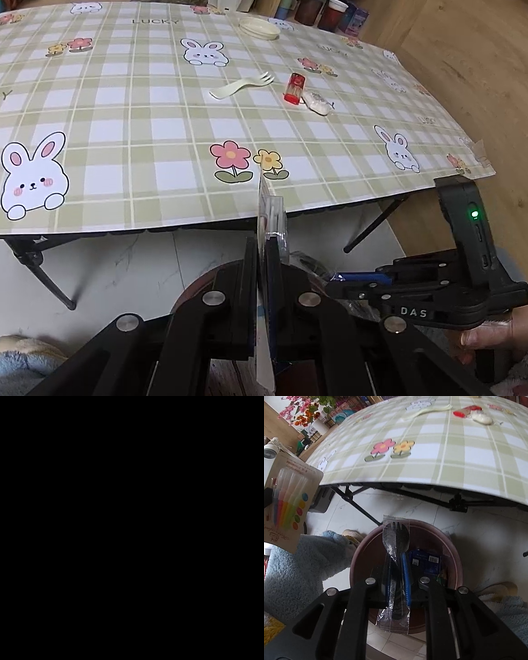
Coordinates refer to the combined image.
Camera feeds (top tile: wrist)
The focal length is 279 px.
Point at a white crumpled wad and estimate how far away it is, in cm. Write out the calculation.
Location: (318, 102)
Endpoints: (302, 92), (328, 112)
Size in pixels = √((328 - 302)² + (112 - 92)²) = 33 px
Physical size ≈ 4.8 cm
Depth = focal length × physical size / size in pixels = 279 × 4.8 / 33 = 40.6 cm
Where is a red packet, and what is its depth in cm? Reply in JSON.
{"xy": [295, 88], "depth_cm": 39.9}
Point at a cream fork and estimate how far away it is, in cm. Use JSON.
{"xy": [237, 85], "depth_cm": 36.8}
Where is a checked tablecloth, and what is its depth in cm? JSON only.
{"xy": [126, 125], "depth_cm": 26.2}
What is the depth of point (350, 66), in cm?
58.9
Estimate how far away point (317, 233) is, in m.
0.876
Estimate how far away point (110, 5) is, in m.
0.454
